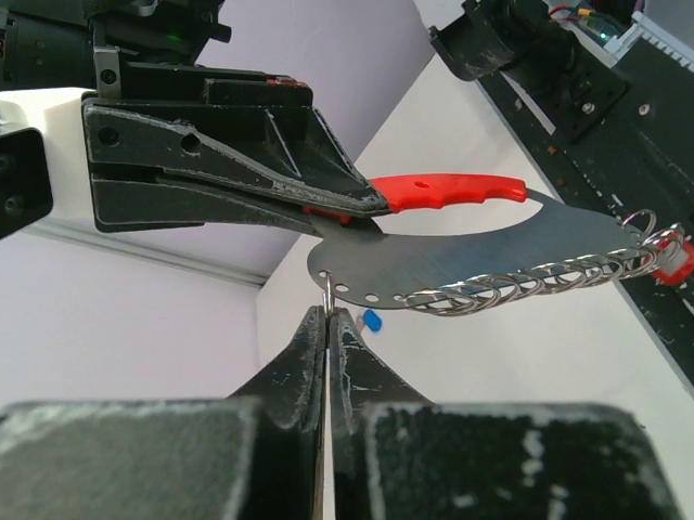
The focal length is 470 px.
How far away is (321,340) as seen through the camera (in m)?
0.11

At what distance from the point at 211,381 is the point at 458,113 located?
2.239 ft

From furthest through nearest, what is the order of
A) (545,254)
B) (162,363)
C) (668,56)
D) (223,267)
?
1. (223,267)
2. (162,363)
3. (668,56)
4. (545,254)

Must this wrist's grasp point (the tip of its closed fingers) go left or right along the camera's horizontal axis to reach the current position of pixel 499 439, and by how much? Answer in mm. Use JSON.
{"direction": "right", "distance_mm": 16}

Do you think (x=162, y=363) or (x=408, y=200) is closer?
(x=408, y=200)

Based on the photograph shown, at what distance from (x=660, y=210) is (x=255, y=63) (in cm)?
63.1

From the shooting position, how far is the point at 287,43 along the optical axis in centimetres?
76.0

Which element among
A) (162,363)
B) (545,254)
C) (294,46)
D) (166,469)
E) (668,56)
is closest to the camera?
(166,469)

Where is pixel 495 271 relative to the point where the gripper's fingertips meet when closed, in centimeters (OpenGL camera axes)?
(5.6, 1.4, -1.2)

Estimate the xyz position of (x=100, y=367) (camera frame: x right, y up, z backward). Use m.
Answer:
(-0.445, -0.195, -0.823)

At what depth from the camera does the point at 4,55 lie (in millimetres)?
217

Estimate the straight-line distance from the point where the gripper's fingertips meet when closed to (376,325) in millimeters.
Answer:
549

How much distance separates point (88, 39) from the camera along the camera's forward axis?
23.5 centimetres

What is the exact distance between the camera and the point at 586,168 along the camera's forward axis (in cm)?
46.4

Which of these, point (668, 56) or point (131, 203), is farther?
point (668, 56)

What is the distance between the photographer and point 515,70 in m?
0.49

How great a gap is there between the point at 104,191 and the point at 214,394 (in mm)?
802

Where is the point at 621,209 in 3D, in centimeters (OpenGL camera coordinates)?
(24.7, 4.5, -42.3)

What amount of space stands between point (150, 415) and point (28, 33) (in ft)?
0.87

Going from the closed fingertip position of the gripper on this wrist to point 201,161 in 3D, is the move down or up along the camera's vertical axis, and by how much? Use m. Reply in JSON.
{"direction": "up", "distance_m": 0.057}

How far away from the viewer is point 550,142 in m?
0.52

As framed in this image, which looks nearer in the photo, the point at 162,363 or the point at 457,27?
the point at 457,27

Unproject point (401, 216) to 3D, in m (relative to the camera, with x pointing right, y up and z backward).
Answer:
(0.082, 0.066, -0.710)

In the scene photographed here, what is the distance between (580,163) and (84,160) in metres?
0.45

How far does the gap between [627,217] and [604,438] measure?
452 mm

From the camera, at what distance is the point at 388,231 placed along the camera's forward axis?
0.73 m

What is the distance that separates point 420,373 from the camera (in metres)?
0.59
